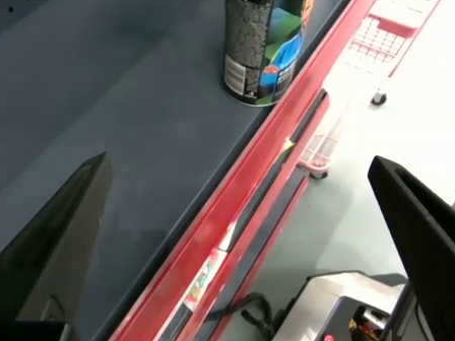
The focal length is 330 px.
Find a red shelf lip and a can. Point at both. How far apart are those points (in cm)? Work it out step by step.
Red shelf lip: pixel (138, 332), depth ≈ 22.7 cm
Can: pixel (266, 16), depth ≈ 23.4 cm
Offset in the image plane ≈ 23.7 cm
Depth offset = 23.4 - 22.7 = 0.7 cm
Straight-line distance = √(offset in the image plane² + depth offset²) = √(23.7² + 0.7²) = 23.7 cm
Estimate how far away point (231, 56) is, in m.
0.275
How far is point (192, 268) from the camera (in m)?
0.260
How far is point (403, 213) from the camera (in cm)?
10.9
